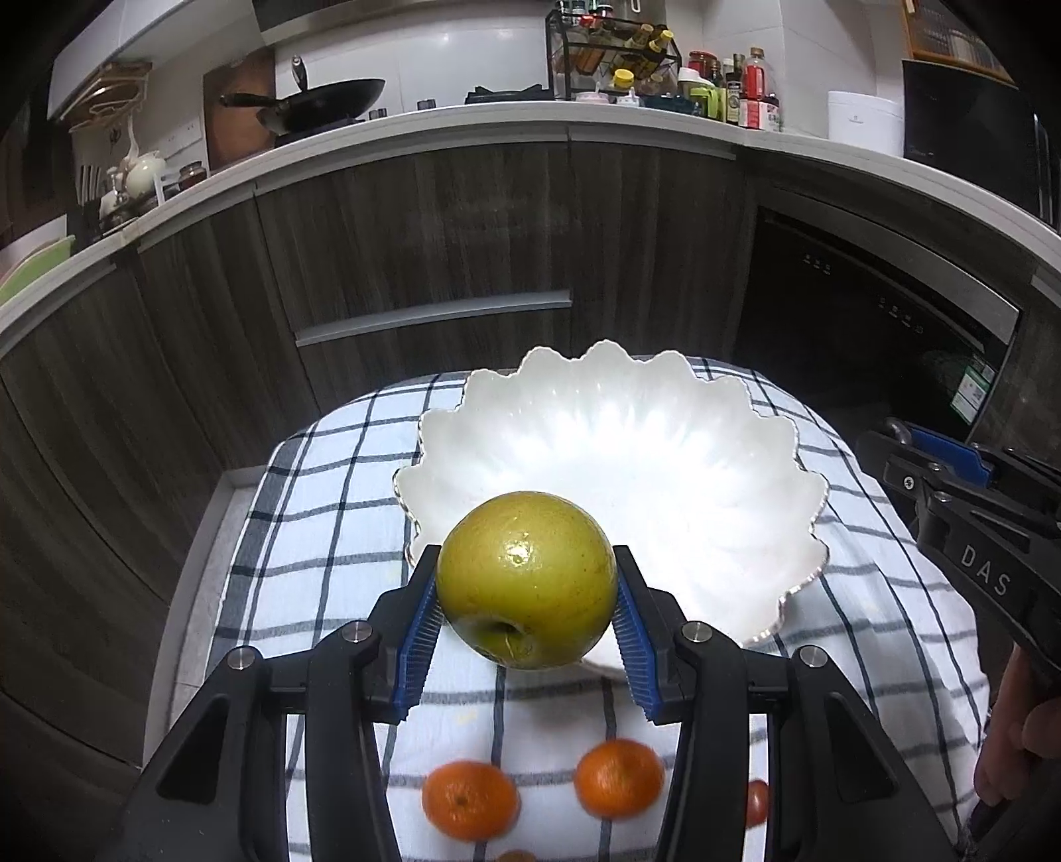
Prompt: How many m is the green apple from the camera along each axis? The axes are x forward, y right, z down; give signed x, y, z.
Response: (0.082, 0.000, 0.026)

